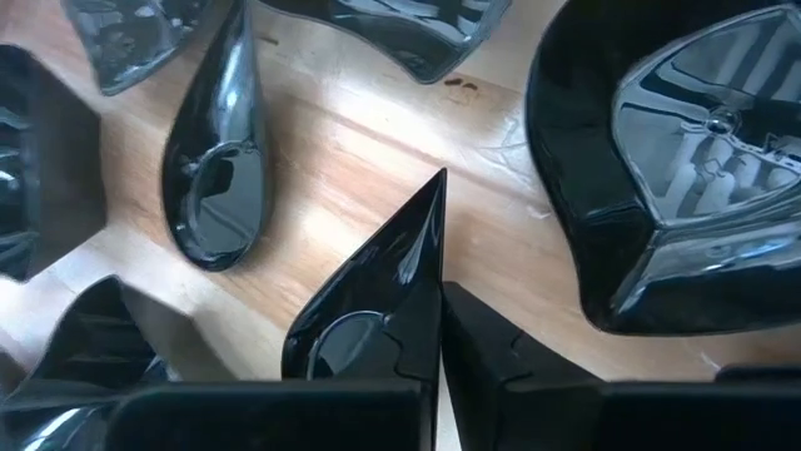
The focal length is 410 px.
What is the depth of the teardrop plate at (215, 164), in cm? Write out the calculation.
Physical size ≈ 8.0 cm
Opposite edges: (214, 38), (214, 271)
Apparent size = 271 - 38 = 233 px
Distance from the camera = focal length · physical size / apparent size = 410 · 8.0 / 233 = 14.1 cm
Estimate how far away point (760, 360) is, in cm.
9.7
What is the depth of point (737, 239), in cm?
8.4
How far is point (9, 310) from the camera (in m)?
0.199
